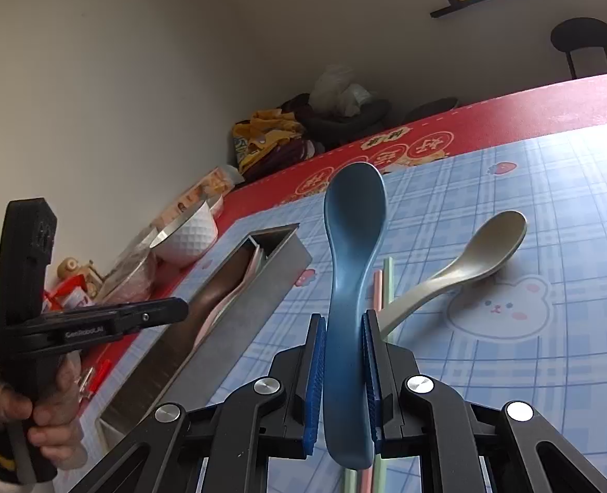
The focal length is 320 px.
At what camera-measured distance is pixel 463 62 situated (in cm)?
92.6

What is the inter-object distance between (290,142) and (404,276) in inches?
32.45

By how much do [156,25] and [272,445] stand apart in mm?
1367

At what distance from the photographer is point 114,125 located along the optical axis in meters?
0.83

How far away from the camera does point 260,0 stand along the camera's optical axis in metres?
1.13

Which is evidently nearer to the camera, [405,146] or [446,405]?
[446,405]

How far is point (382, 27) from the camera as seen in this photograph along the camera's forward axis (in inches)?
39.26

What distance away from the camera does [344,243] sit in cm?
14.5

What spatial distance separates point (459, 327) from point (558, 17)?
1206mm

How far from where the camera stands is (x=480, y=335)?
0.497 feet

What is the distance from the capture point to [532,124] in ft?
0.95

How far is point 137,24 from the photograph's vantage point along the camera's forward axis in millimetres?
867

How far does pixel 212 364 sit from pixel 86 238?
744 millimetres

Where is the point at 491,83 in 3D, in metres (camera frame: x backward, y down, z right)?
(-0.918, -0.605, 0.669)

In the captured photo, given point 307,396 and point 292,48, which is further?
point 292,48

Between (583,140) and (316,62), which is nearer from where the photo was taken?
(583,140)

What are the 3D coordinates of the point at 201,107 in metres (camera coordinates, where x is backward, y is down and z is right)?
(-1.073, -0.511, -0.390)

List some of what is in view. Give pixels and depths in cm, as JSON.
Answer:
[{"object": "blue spoon", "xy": [353, 225], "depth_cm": 15.0}]
